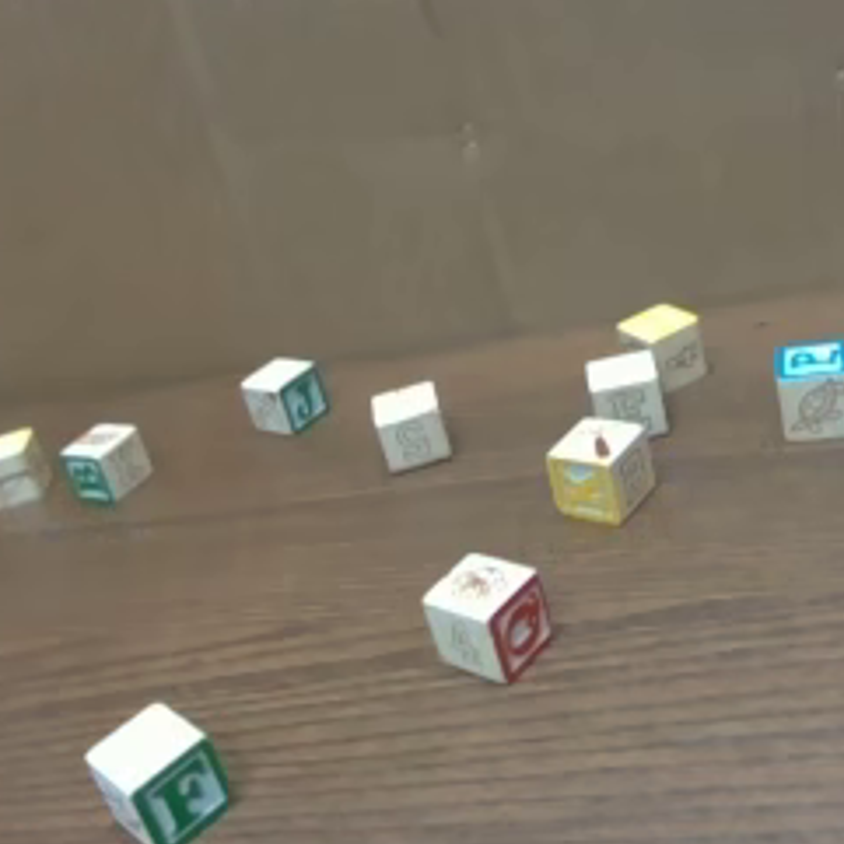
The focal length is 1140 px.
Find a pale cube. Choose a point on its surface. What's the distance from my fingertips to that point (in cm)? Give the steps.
Where the fingertips would meet: pixel (439, 801), depth: about 9.5 cm
Pale cube: pixel (159, 775), depth: about 34.8 cm
Forward = object depth - fingertip depth = 34.8 - 9.5 = 25.3 cm
Right of the fingertips: about -8.6 cm
Down from the fingertips: about 8.5 cm
Distance = sqrt(forward^2 + right^2 + down^2) = sqrt(25.3^2 + (-8.6)^2 + 8.5^2) = 28.0 cm
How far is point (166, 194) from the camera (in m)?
0.665
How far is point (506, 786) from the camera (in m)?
0.345
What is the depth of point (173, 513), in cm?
56.4
